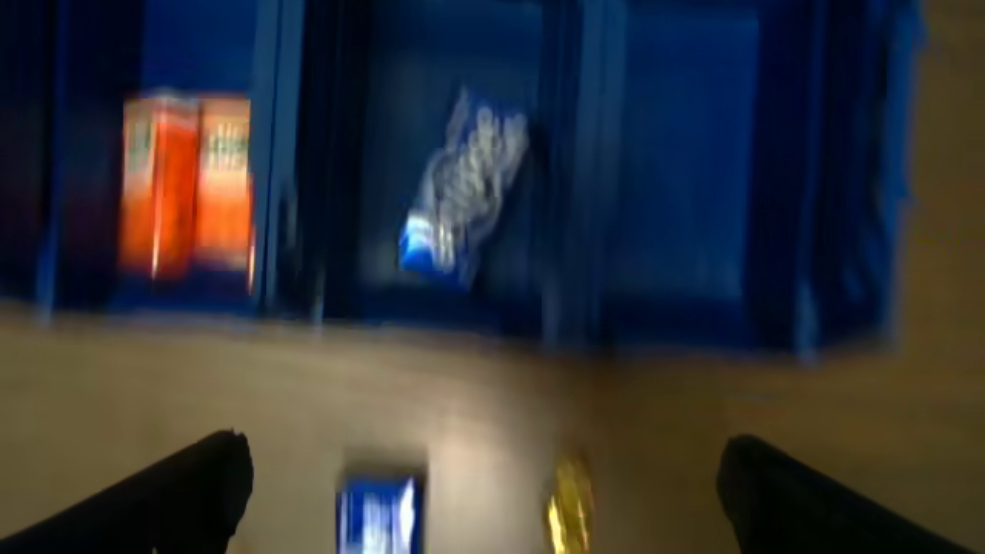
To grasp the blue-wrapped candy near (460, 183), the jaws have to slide left.
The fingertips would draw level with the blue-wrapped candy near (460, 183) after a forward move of 13.1cm.
